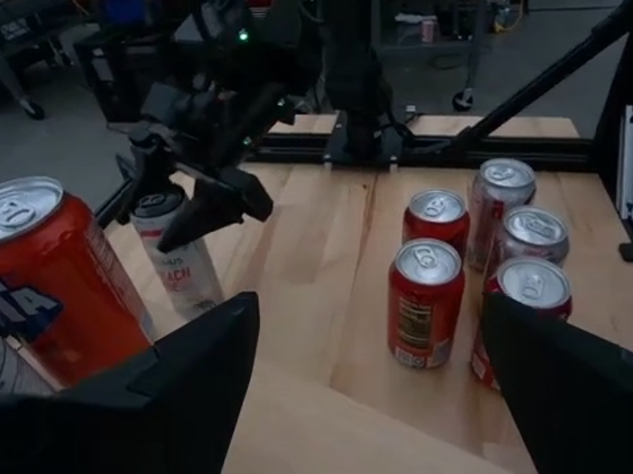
Need to know the nearer one: the spot at <264, 119> or the spot at <542, 86>. Answer in JSON.

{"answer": "spot at <264, 119>"}

Which is nearest the camera out of the spot at <288, 450> and the spot at <40, 26>? Answer in JSON.

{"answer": "spot at <288, 450>"}

Give me the depth of the spot at <16, 246>. I need it in m. Answer in JSON.

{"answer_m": 0.202}

